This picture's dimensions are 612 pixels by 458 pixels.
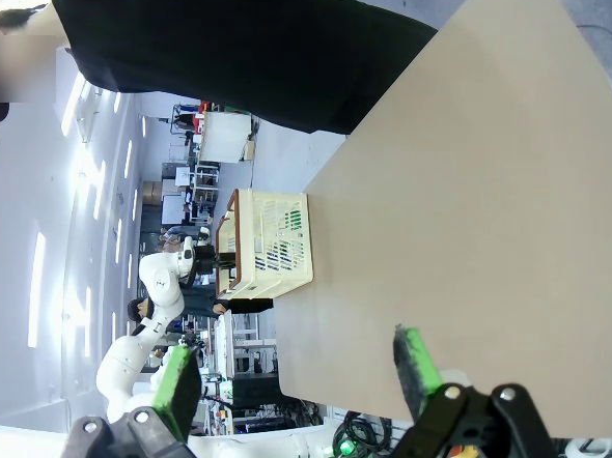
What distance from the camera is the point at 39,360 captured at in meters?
2.744

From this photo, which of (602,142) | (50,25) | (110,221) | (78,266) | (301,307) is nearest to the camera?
(602,142)

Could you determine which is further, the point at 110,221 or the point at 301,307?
the point at 110,221

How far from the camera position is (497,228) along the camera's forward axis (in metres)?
0.430

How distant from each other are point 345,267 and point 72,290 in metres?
3.810

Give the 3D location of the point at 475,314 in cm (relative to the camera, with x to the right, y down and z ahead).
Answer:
(22.6, 11.2, 45.5)

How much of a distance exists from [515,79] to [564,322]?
295 millimetres

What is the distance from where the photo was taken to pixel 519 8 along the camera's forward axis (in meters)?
0.370

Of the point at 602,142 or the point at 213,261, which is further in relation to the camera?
the point at 213,261

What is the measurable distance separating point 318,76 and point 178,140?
4975 millimetres

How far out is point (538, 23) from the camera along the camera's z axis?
0.345 m

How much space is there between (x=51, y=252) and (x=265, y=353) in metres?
2.551

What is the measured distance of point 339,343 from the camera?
0.820 m

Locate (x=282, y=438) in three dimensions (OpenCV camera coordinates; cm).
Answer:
(-6.6, 60.4, 96.5)

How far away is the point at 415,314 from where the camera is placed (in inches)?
22.68

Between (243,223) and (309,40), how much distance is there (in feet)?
1.555

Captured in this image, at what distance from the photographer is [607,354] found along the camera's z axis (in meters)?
0.269

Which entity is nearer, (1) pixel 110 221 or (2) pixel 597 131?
(2) pixel 597 131

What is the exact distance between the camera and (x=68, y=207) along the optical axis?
3.538 m

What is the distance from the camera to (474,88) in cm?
46.3

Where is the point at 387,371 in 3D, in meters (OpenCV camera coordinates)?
(0.147, 0.256, 0.632)

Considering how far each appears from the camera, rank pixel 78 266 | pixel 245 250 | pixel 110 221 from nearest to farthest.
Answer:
pixel 245 250, pixel 78 266, pixel 110 221

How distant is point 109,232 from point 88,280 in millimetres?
1028
